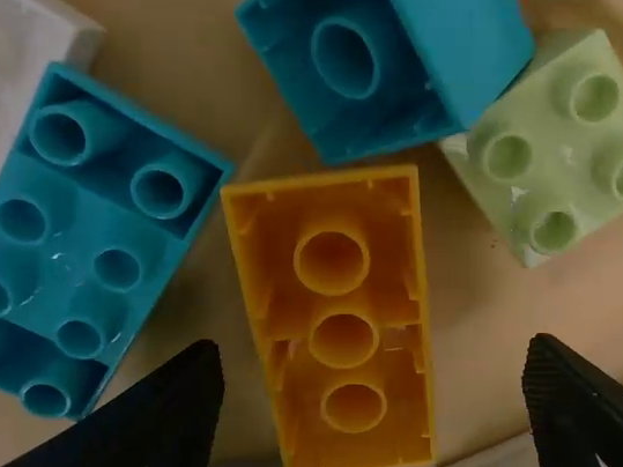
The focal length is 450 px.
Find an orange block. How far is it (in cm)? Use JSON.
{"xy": [398, 424], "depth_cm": 9.4}
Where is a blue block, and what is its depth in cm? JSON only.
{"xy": [455, 9], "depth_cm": 6.4}
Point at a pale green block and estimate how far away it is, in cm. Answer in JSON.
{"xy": [570, 153], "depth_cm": 7.5}
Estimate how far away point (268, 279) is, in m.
0.08
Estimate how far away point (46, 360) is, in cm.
8.6
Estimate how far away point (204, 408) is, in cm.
8.5
